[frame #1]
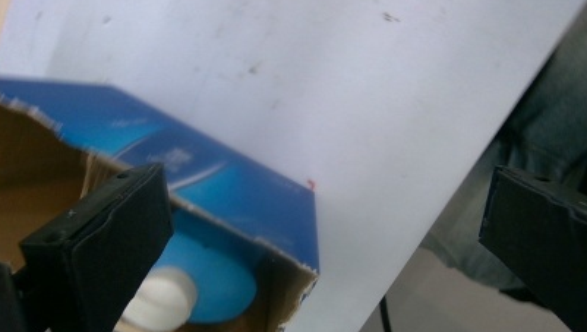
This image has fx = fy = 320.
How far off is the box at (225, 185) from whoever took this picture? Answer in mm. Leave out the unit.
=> 240
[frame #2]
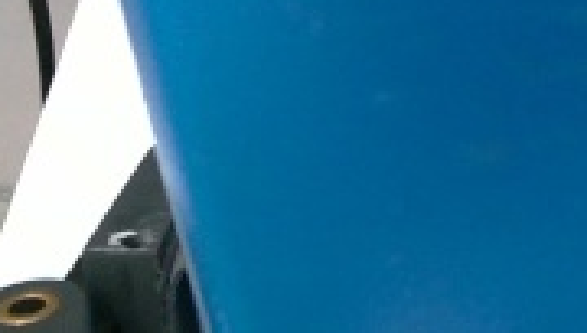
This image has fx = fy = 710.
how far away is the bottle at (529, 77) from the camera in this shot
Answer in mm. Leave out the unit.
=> 40
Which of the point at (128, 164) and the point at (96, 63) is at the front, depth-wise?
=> point at (128, 164)
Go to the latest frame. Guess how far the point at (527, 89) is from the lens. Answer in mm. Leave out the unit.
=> 41
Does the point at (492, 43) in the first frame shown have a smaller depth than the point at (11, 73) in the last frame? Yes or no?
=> yes
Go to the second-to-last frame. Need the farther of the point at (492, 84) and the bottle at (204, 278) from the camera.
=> point at (492, 84)
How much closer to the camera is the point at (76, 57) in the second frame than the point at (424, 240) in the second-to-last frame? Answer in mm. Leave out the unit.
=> 159
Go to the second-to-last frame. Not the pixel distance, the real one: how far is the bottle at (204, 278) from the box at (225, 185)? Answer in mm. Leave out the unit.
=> 70
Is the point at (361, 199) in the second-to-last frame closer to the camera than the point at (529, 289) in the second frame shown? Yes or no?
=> no
